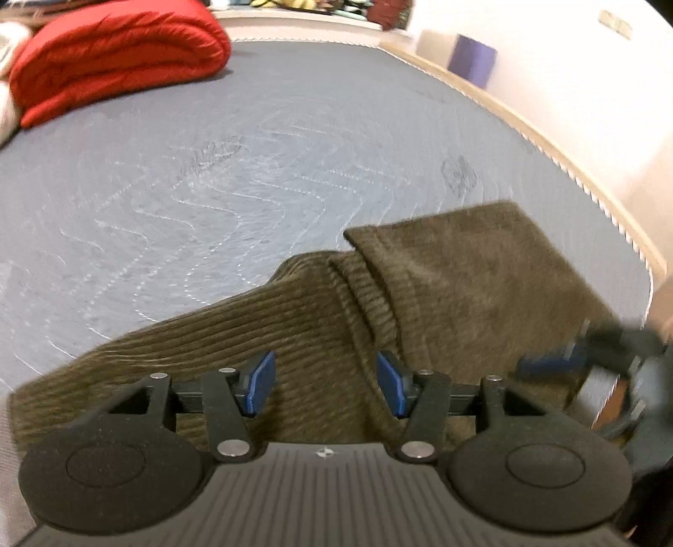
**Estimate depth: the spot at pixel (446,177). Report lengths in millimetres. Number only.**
478

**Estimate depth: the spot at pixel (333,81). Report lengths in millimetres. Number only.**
735

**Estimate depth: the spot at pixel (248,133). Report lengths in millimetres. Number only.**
475

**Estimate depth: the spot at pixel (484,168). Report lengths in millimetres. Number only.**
543

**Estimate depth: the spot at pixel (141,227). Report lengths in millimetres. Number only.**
304

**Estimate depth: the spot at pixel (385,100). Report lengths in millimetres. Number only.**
694

